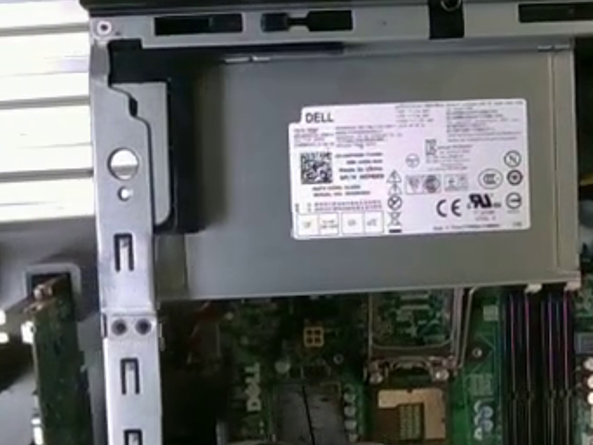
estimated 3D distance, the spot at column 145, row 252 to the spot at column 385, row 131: 0.09 m
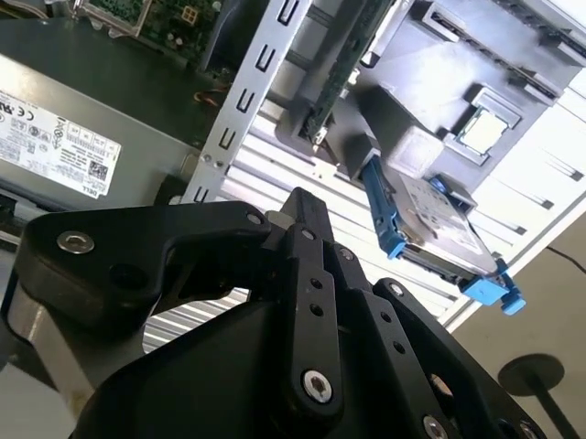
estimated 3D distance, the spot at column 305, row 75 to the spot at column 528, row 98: 0.21 m
